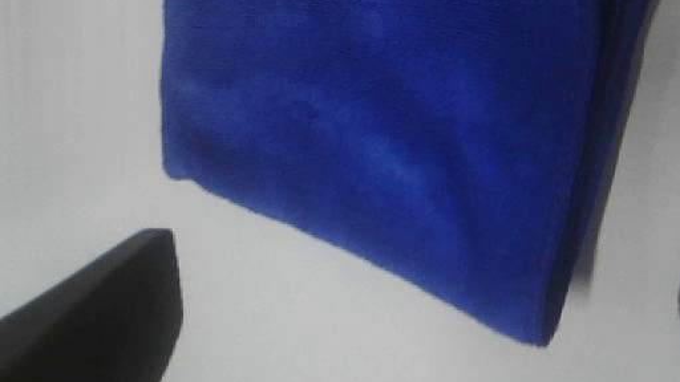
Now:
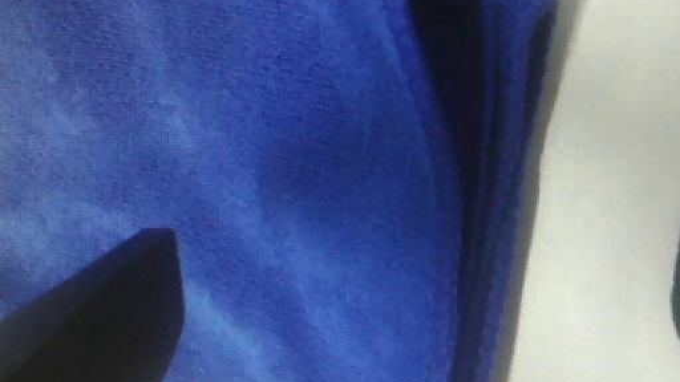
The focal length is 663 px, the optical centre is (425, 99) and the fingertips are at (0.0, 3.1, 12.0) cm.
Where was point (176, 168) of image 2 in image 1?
[367, 51]
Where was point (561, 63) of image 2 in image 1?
out of view
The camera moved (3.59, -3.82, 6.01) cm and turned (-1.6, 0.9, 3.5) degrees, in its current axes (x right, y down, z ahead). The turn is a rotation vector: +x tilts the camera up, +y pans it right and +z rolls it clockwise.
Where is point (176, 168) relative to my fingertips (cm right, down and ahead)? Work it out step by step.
Same point in image 1: (367, 51)
Lens distortion: small
With the camera's turn undone = (367, 51) rotated by (1.6, -0.9, -3.5) degrees = (353, 36)
Shift in x = 353 - 176 = 177 px
Pixels from centre = 353 - 425 = -72 px
Depth = (focal length * move right - pixels from centre * move ahead) / shift = (663 * 3.59 - (-72) * 6.01) / 177 = (2380.17 - (-432.72)) / 177 = 2812.89 / 177 = 15.9 cm
Right of the camera = (x - centre x) * depth / focal length = (176 - 425) * 15.9 / 663 = -6.0 cm
Down from the camera = (y - centre y) * depth / focal length = (168 - 99) * 15.9 / 663 = 1.7 cm
Offset = (right, down, depth) - fingertips = (-6.0, 1.7, 15.9) - (0.0, 3.1, 12.0) = (-6.0, -1.4, 3.9) cm
If I closed now, would that point be between the fingertips? no
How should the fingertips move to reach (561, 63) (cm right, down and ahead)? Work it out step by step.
Same point in image 1: out of view, so can't triangulate
Depth ≈ 12.6 cm
Right of the camera = (x - centre x) * depth / focal length = (561 - 425) * 12.6 / 663 = 2.6 cm
Down from the camera = (y - centre y) * depth / focal length = (63 - 99) * 12.6 / 663 = -0.7 cm
Offset = (right, down, depth) - fingertips = (2.6, -0.7, 12.6) - (0.0, 3.1, 12.0) = (2.6, -3.8, 0.6) cm
If I closed now, would that point be between the fingertips? no
